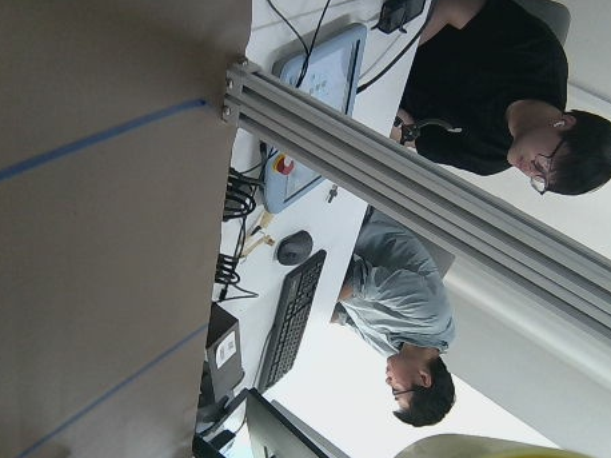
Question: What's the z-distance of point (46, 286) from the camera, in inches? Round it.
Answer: Around 24 inches

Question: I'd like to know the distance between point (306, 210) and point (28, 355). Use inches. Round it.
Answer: Around 28 inches

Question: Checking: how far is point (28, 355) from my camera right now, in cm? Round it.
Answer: Around 64 centimeters

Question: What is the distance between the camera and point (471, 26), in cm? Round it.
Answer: Around 162 centimeters

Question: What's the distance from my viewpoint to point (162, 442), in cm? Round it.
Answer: Around 104 centimeters

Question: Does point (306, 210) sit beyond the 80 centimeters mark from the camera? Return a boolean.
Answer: True

